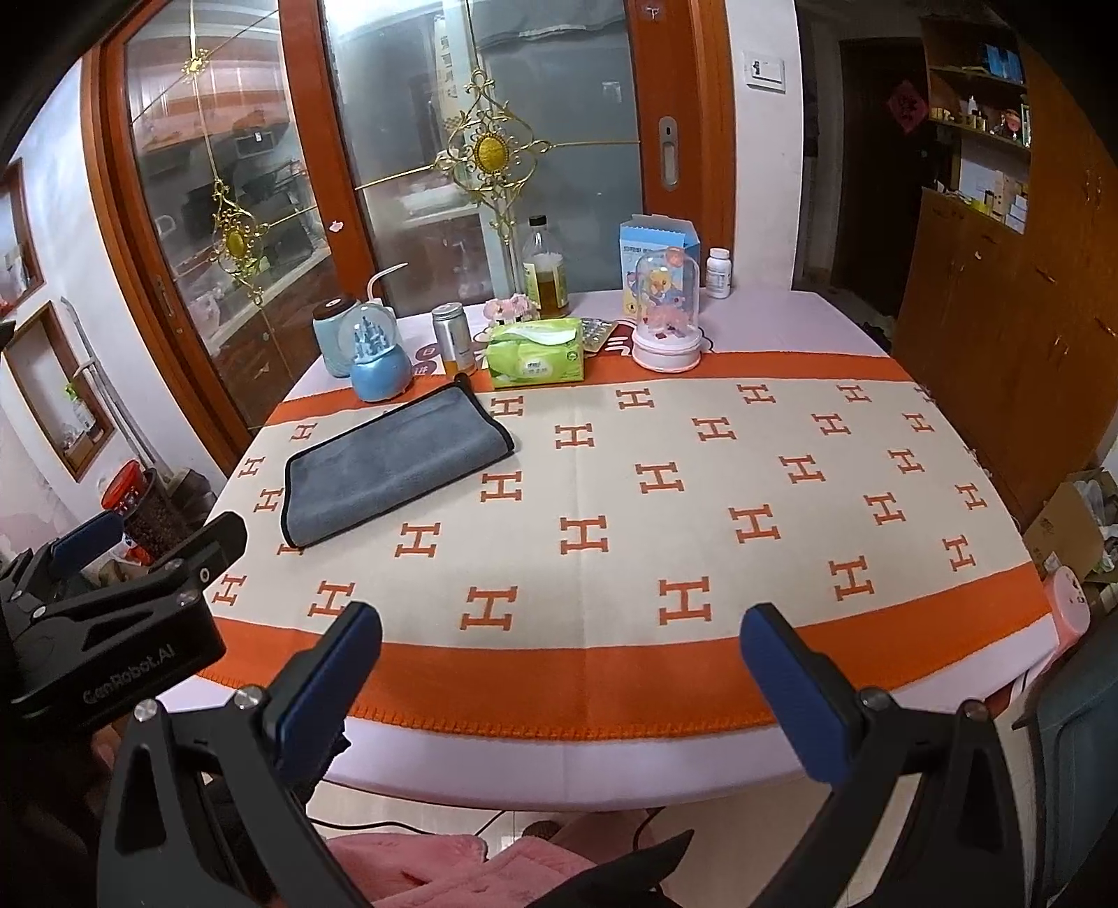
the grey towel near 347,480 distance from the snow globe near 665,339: 477 millimetres
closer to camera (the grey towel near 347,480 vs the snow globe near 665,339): the grey towel
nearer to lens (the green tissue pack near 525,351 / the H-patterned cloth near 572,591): the H-patterned cloth
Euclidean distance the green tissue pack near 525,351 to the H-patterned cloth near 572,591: 345 millimetres
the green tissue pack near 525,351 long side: 135 millimetres
